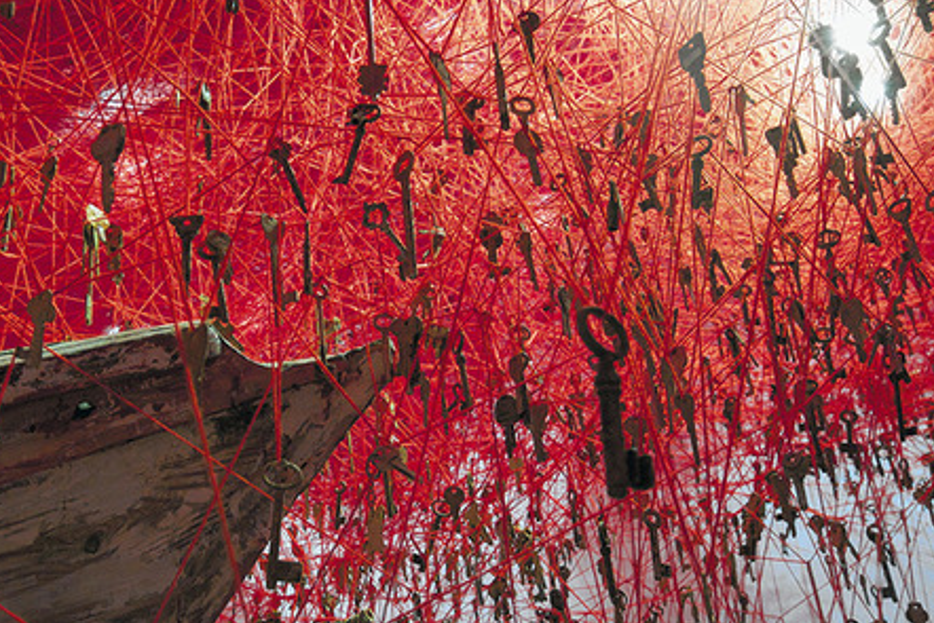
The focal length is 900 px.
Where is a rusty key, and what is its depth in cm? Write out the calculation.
Position in the image: (108, 159)
Edges: (104, 212), (110, 123)
Span in the image = √((110 − 104)² + (212 − 123)²) = 89 px
Real span ≈ 5.3 cm
Distance = focal length × real span / span in the image = 900 × 5.3 / 89 = 53.6 cm
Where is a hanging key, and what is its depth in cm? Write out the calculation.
Position in the image: (408, 216)
Edges: (404, 153), (411, 279)
Span in the image = √((411 − 404)² + (279 − 153)²) = 126 px
Real span ≈ 9.2 cm
Distance = focal length × real span / span in the image = 900 × 9.2 / 126 = 65.7 cm
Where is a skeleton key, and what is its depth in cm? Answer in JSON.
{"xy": [370, 68], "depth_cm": 60.0}
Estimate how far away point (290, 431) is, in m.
0.666
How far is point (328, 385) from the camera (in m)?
0.664
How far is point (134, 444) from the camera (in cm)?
63.1
